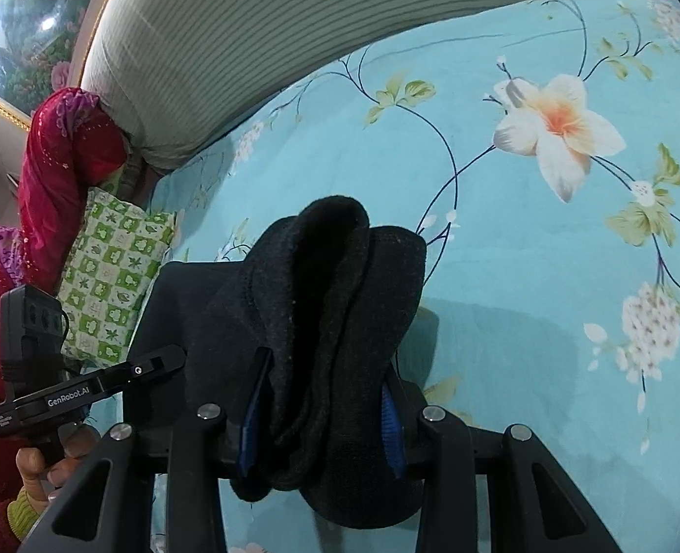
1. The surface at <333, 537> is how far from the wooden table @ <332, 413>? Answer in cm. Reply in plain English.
I'd need a view that shows the wooden table, and this one doesn't.
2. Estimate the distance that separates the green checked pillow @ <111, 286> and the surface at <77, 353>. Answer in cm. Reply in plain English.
It comes to 15.6 cm.
